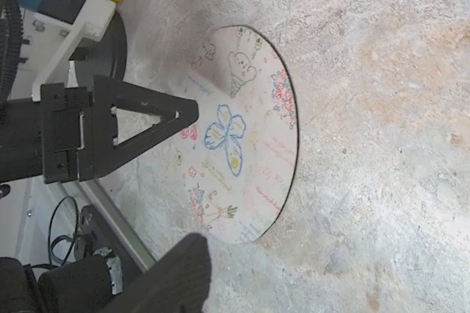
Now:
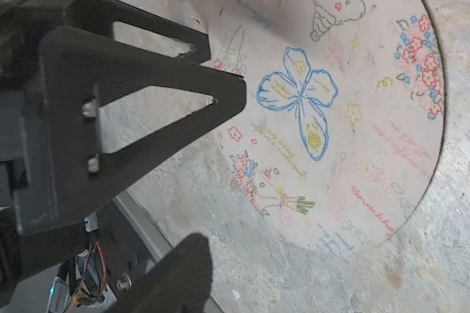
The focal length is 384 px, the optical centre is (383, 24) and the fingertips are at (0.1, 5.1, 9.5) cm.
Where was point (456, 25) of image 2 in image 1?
[408, 104]
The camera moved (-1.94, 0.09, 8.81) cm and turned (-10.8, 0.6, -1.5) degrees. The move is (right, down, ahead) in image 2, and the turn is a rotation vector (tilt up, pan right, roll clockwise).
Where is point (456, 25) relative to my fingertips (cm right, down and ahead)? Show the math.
Same point in image 1: (408, 104)
Lens distortion: small
Without the rotation = (408, 104) rotated by (10.8, -0.6, 1.5) degrees = (402, 31)
Shift in x = 402 - 456 = -54 px
Pixels from centre = 402 - 383 = 19 px
Depth = (focal length × move right - pixels from centre × move ahead) / shift = (384 × (-1.94) - 19 × 8.81) / (-54) = (-744.96 - 167.39) / (-54) = -912.35 / (-54) = 16.9 cm
Right of the camera = (x - centre x) × depth / focal length = (456 - 383) × 16.9 / 384 = 3.2 cm
Down from the camera = (y - centre y) × depth / focal length = (25 - 24) × 16.9 / 384 = 0.0 cm
Offset = (right, down, depth) - fingertips = (3.2, 0.0, 16.9) - (0.1, 5.1, 9.5) = (3.1, -5.1, 7.4) cm
Would the fingertips close on that exact spot? no
